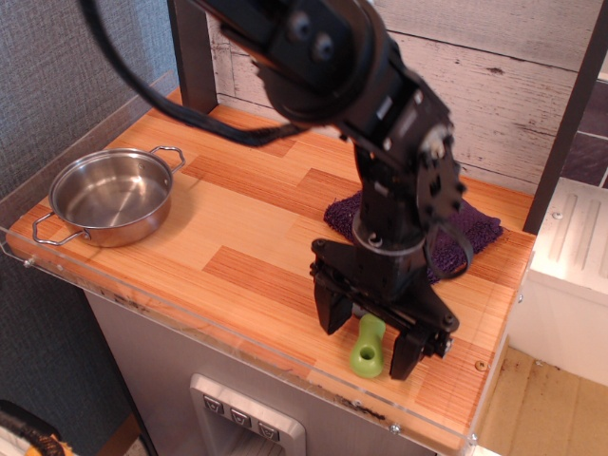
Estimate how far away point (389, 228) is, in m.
0.295
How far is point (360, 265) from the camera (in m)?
0.331
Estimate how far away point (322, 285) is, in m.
0.364
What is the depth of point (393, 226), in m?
0.291
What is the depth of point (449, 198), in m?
0.292
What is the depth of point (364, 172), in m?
0.292
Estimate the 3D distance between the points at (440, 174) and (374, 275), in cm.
8.1
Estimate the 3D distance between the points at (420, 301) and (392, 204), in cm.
7.7
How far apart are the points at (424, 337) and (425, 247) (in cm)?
5.2
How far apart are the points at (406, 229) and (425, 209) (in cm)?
2.0
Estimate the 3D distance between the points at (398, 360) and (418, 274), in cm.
5.5
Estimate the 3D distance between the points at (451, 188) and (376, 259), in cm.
5.9
